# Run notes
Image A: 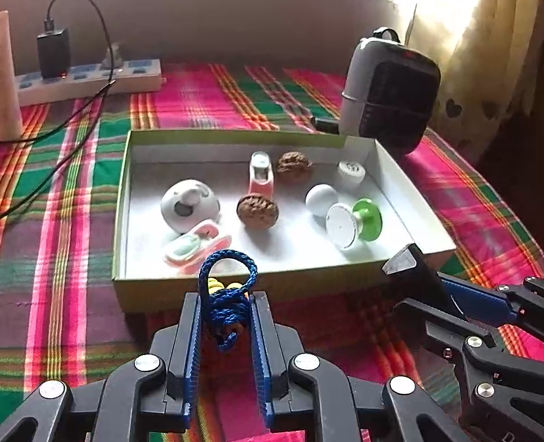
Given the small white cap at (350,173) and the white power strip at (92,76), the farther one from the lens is the white power strip.
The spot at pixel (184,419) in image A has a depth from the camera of 0.061 m.
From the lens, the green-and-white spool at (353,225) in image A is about 0.213 m away.
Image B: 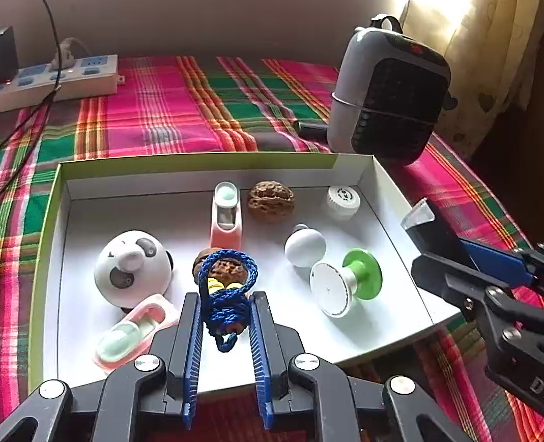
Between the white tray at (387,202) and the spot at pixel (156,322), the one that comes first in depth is the spot at pixel (156,322).
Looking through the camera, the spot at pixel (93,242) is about 0.171 m away.
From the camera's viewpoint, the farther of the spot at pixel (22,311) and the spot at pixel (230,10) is the spot at pixel (230,10).
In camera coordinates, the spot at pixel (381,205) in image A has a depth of 0.286 m.
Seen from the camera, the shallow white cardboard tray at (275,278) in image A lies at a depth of 0.166 m.
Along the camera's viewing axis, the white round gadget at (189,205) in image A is 0.204 m out.
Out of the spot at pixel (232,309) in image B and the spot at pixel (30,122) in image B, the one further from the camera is the spot at pixel (30,122) in image B.
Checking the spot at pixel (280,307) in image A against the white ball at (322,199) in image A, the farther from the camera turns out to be the white ball at (322,199) in image A.
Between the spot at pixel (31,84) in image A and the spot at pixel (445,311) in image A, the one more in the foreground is the spot at pixel (445,311) in image A.
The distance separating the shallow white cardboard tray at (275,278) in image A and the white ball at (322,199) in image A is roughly 0.096 m.
